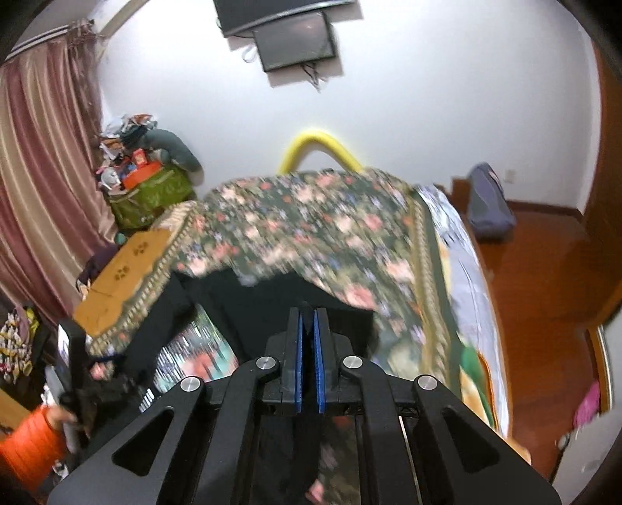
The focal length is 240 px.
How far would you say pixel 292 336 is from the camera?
0.317ft

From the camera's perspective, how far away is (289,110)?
119.7 cm

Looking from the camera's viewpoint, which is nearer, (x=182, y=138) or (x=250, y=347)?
(x=250, y=347)

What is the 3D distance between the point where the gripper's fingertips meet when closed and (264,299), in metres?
0.220

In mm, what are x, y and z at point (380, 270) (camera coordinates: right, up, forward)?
(137, -22, 419)

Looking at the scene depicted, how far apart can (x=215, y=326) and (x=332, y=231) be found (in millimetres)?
369

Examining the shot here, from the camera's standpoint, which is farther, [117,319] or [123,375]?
[117,319]

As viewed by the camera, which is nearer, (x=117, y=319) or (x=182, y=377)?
(x=182, y=377)

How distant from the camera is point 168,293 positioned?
411 millimetres

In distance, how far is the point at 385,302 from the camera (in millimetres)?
319

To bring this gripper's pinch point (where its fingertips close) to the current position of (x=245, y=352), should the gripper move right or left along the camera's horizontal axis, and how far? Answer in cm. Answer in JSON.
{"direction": "left", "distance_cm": 7.3}

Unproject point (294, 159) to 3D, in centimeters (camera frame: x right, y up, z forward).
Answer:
(-5.5, 60.9, 139.6)

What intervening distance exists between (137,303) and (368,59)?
1.432 m

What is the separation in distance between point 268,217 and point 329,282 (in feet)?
1.168

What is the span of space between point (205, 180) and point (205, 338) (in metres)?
1.645

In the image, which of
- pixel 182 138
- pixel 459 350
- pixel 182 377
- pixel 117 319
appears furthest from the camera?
pixel 182 138

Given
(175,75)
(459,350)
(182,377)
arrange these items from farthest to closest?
1. (175,75)
2. (182,377)
3. (459,350)

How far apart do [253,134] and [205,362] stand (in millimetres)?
1411

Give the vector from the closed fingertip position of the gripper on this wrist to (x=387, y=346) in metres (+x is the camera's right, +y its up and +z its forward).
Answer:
(0.101, -0.072, 0.140)

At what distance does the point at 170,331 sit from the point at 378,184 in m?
0.572

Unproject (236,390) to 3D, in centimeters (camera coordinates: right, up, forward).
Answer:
(-2.1, -4.2, 6.5)

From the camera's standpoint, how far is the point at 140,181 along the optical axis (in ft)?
4.065

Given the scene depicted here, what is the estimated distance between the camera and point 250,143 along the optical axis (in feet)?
4.571

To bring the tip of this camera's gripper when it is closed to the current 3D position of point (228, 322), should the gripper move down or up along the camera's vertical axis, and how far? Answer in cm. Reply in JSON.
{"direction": "down", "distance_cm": 5.0}

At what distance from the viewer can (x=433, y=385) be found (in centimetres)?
6.1

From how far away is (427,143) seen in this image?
1133 mm

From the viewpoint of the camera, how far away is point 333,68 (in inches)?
38.16
